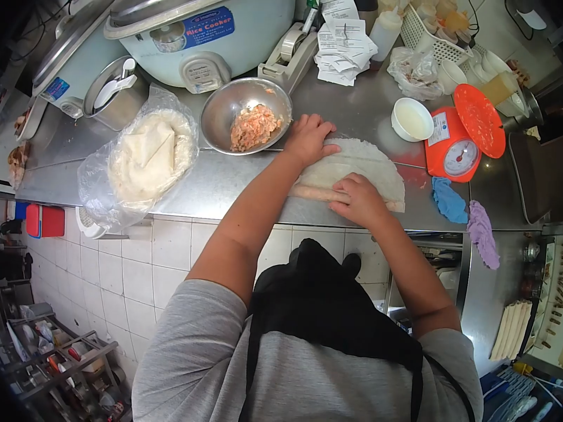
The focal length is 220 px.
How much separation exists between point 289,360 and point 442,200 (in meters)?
0.451

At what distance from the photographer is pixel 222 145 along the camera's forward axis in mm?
383

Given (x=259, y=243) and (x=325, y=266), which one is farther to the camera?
(x=325, y=266)

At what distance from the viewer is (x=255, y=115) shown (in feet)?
1.357

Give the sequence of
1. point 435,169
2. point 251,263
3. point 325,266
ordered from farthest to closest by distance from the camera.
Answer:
point 325,266 > point 435,169 > point 251,263

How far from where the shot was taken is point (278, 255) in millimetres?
1214

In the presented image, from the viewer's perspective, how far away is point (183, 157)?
0.409 metres

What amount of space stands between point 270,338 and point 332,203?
0.263 meters

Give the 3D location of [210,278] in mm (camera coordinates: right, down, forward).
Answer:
(-78, 73, 219)

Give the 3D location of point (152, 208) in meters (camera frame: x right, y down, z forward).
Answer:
(-0.287, -0.005, 0.419)

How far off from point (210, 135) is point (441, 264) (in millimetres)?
886

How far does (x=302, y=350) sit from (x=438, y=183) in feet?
1.483

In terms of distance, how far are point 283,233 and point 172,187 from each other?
33.67 inches

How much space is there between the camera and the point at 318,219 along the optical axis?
408 mm

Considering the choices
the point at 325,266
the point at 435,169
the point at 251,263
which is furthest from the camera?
the point at 325,266

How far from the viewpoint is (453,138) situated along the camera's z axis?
0.333m

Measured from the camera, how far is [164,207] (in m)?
0.422

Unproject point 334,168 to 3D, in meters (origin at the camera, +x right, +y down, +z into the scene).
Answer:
(0.104, -0.084, 0.410)

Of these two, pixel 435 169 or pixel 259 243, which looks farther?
pixel 435 169

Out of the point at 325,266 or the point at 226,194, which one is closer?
the point at 226,194

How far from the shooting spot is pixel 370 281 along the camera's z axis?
1160 millimetres

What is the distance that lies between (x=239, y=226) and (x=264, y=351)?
152 millimetres

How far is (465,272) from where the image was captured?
0.402 meters
